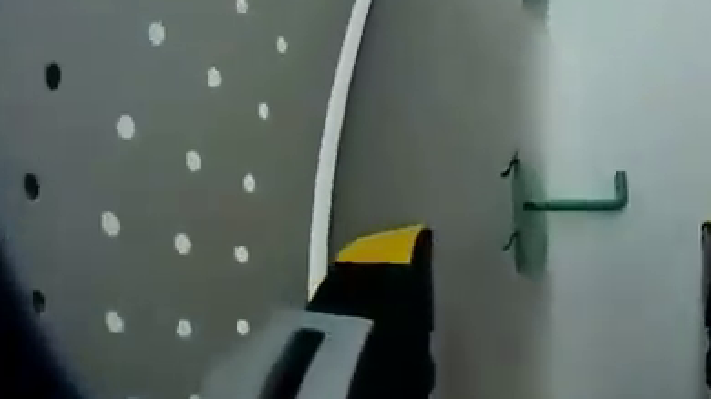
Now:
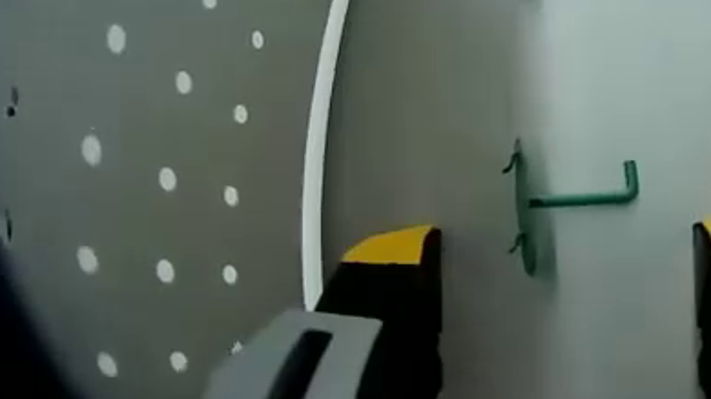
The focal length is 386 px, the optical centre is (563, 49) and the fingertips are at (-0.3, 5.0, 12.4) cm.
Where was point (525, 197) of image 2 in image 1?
[520, 200]
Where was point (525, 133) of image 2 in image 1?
[525, 142]
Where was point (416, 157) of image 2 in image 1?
[422, 161]
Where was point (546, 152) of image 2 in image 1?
[543, 159]
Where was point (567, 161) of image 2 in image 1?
[564, 168]
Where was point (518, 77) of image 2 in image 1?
[521, 90]
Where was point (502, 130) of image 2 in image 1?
[503, 137]
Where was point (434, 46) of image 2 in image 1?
[444, 61]
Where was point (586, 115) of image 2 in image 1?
[584, 126]
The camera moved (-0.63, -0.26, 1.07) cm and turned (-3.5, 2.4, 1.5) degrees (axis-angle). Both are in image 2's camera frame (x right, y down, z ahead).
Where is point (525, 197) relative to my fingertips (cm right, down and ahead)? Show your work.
In image 1: (520, 200)
Lens distortion: too large to triangulate
Depth ≈ 12.3 cm
Right of the camera ≈ -1.3 cm
Down from the camera ≈ 5.0 cm
Offset = (right, down, depth) − fingertips = (-1.3, 5.0, 12.3) − (-0.3, 5.0, 12.4) = (-1.0, 0.0, -0.1) cm
Would closing now pinch that exact spot? yes
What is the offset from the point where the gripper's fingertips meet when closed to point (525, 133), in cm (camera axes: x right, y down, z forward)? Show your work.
In image 1: (525, 142)
Lens distortion: small
Without the rotation = (525, 142) rotated by (3.5, -2.4, -1.5) degrees = (511, 119)
Disparity in x = 511 − 525 = -14 px
Pixels from centre = 511 − 563 = -52 px
Depth = (focal length × move right − pixels from centre × move ahead) / disparity = (386 × (-0.63) − (-52) × 1.07) / (-14) = (-243.18 − (-55.64)) / (-14) = -187.54 / (-14) = 13.4 cm
Right of the camera = (x − centre x) × depth / focal length = (525 − 563) × 13.4 / 386 = -1.3 cm
Down from the camera = (y − centre y) × depth / focal length = (133 − 49) × 13.4 / 386 = 2.9 cm
Offset = (right, down, depth) − fingertips = (-1.3, 2.9, 13.4) − (-0.3, 5.0, 12.4) = (-1.0, -2.1, 1.0) cm
Would closing now pinch that exact spot? no
